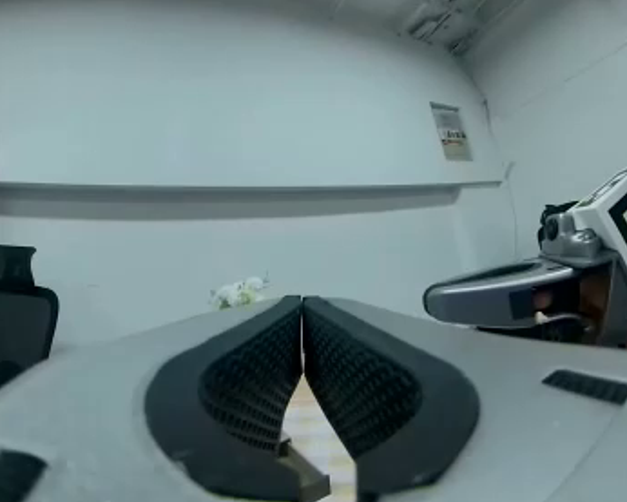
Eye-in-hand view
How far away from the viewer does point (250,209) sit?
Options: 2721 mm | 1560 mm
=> 1560 mm
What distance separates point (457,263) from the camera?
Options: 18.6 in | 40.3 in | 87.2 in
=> 87.2 in
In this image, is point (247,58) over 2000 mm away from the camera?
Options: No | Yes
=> No
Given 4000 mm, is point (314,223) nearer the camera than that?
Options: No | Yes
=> Yes
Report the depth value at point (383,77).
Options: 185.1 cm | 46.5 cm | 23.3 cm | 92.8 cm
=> 185.1 cm
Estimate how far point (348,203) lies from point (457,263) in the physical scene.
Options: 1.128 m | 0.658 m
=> 1.128 m
